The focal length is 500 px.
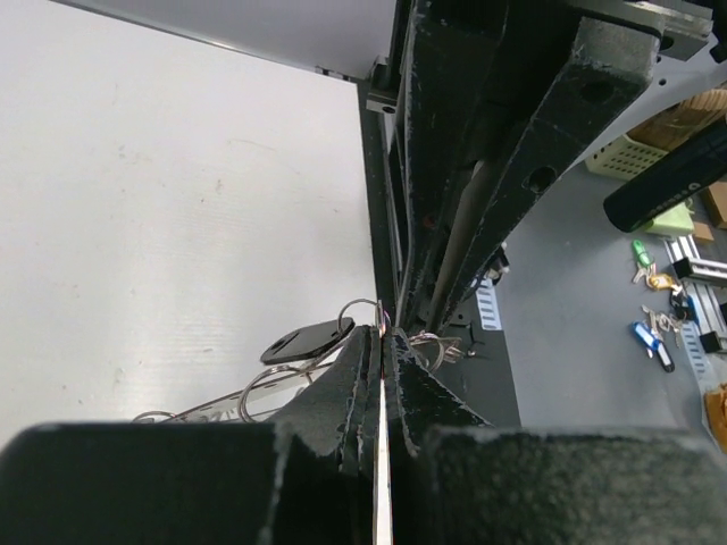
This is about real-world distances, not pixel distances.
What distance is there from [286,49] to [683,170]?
0.571 meters

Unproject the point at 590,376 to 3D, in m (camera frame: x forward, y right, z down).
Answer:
(0.601, 0.284, 0.130)

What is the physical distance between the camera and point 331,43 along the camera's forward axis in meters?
0.682

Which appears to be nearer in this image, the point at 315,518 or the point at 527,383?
the point at 315,518

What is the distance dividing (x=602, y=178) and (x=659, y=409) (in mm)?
382

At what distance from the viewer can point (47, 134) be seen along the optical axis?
471 millimetres

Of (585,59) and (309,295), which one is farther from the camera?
(309,295)

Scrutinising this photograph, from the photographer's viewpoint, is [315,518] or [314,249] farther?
[314,249]

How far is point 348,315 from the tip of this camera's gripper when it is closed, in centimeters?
36.1

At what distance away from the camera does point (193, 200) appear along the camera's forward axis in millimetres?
499

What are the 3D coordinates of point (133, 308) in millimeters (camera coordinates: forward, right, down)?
(432, -197, 31)

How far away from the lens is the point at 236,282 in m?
0.479

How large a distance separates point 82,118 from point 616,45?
51.4cm

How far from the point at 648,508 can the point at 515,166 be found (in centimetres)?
12.5

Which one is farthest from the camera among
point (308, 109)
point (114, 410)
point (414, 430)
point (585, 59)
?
point (308, 109)

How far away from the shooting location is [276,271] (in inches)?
19.61

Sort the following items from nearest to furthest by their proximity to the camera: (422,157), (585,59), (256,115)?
(585,59)
(422,157)
(256,115)

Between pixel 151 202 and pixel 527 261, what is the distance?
456 millimetres

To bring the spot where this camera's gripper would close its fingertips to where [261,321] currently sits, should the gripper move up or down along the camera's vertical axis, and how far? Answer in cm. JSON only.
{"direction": "down", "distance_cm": 2.7}

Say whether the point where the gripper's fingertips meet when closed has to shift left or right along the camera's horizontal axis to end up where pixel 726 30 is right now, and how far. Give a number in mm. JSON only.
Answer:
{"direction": "right", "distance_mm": 261}

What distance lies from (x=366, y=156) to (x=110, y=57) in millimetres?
297

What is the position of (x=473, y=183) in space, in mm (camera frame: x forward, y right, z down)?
(154, 35, -28)

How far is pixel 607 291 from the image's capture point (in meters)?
0.686

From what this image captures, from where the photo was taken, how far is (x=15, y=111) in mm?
468

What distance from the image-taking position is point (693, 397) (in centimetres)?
65.9

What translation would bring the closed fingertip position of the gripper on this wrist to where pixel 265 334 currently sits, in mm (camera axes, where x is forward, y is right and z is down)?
(317, -97, 38)

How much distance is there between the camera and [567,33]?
0.116m
